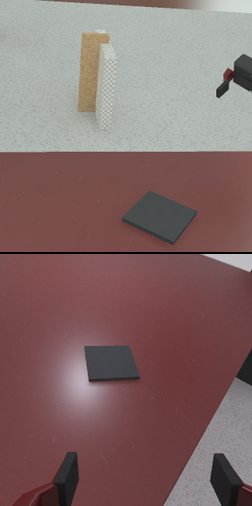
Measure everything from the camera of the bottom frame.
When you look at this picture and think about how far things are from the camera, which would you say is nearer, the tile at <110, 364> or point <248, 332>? Closer: the tile at <110, 364>
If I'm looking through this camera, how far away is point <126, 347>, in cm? Roughly 41.4 cm from the viewpoint.
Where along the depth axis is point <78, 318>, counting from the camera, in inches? 18.5 in, roughly.
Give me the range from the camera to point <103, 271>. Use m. Roughly 0.683 m from the viewpoint.
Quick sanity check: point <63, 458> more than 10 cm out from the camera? yes
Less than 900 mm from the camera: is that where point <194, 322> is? yes
